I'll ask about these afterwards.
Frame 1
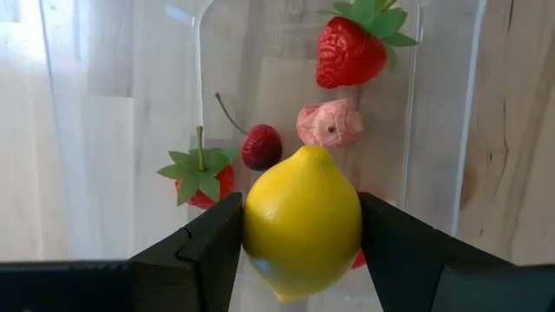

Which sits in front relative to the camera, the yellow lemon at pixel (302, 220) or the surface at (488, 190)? yellow lemon at pixel (302, 220)
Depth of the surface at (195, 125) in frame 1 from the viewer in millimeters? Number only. 173
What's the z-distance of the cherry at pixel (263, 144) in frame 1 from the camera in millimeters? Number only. 141
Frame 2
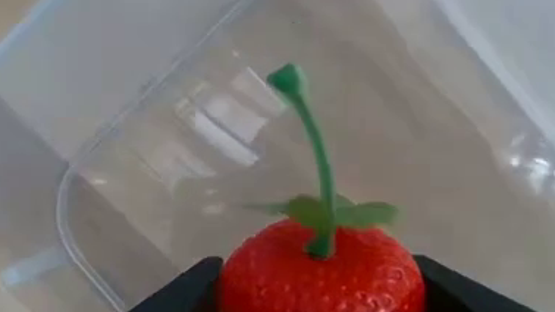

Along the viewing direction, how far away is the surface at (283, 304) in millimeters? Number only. 84
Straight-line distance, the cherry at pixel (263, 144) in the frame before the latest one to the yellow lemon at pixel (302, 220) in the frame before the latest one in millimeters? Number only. 63
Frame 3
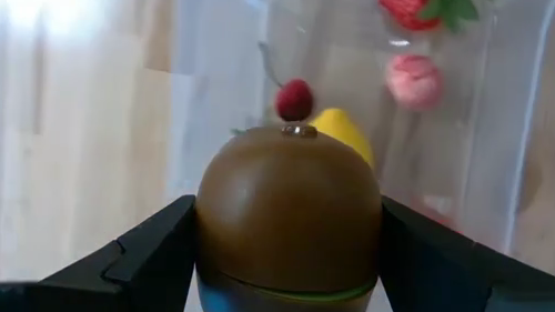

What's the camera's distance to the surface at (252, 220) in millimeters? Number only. 83
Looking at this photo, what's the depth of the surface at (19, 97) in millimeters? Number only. 288
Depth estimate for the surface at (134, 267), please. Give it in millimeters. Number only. 62
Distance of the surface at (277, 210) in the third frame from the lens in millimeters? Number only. 83
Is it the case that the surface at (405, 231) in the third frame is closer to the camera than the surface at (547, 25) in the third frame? yes
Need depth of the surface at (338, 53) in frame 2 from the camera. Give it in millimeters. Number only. 126
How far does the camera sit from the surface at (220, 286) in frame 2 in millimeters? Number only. 93
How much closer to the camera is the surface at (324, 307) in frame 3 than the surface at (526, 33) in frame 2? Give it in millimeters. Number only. 35
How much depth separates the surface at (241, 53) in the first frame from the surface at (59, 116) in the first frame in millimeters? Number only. 44
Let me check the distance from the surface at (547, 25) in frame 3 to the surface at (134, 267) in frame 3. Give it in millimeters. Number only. 206
